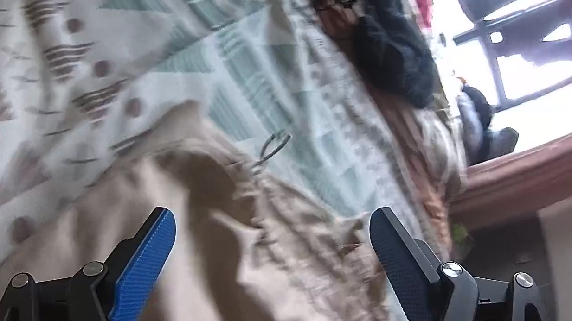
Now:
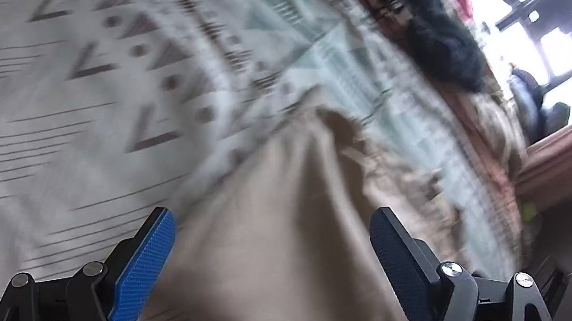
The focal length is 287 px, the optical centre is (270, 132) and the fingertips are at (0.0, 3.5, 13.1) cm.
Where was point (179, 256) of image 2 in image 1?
out of view
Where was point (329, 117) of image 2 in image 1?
[190, 163]
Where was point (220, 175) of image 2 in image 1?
out of view
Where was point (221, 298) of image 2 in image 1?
out of view
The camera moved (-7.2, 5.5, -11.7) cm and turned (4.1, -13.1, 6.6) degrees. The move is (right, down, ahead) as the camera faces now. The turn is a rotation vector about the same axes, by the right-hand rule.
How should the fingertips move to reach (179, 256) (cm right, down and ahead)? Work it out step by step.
Same point in image 1: out of view, so can't triangulate
Depth by eye ≈ 16.5 cm
Right of the camera ≈ -5.8 cm
Down from the camera ≈ 8.0 cm
From the fingertips = (right, down, depth) − fingertips = (-5.8, 8.0, 16.5) − (0.0, 3.5, 13.1) = (-5.8, 4.5, 3.4) cm
Would closing now pinch that exact spot? no
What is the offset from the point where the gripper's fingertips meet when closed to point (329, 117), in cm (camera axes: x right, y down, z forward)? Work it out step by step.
Same point in image 1: (190, 163)
Lens distortion: small
With the camera's turn undone = (190, 163) rotated by (-4.1, 13.1, -6.6) degrees = (262, 188)
Disparity in y = 188 − 117 = 71 px
Pixels from centre = 188 − 132 = 56 px
Depth = (focal length × move down − pixels from centre × move ahead) / disparity = (287 × 5.5 − 56 × (-11.7)) / 71 = (1578.5 − (-655.2)) / 71 = 2233.7 / 71 = 31.5 cm
Right of the camera = (x − centre x) × depth / focal length = (329 − 270) × 31.5 / 287 = 6.5 cm
Down from the camera = (y − centre y) × depth / focal length = (117 − 132) × 31.5 / 287 = -1.6 cm
From the fingertips = (right, down, depth) − fingertips = (6.5, -1.6, 31.5) − (0.0, 3.5, 13.1) = (6.5, -5.1, 18.4) cm
Would closing now pinch that exact spot? no
